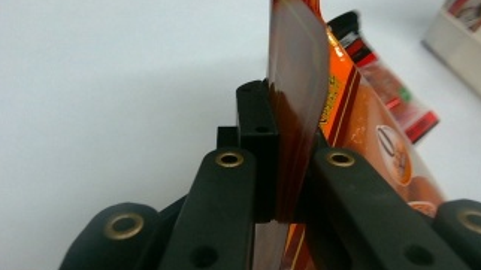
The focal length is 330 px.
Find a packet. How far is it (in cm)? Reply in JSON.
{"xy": [416, 118], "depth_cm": 32.1}
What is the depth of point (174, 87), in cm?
27.1
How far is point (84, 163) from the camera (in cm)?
20.6
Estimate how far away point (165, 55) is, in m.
0.29
